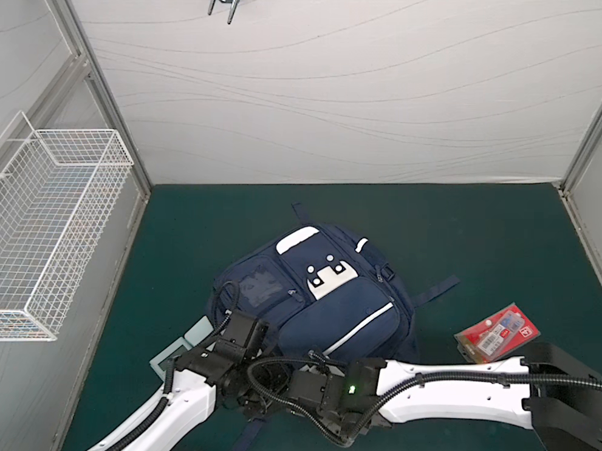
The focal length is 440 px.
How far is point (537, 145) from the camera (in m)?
1.183
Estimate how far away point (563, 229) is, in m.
1.167
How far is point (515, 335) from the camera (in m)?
0.942
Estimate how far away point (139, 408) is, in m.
0.518
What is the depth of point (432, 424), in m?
0.515
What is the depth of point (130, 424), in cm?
49.3
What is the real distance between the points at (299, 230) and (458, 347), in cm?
44.1
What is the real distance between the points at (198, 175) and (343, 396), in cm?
84.3
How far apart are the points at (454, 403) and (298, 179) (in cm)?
85.9
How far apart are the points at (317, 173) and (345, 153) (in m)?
0.103
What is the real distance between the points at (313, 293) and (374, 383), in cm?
40.7
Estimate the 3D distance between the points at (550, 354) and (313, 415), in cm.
31.4
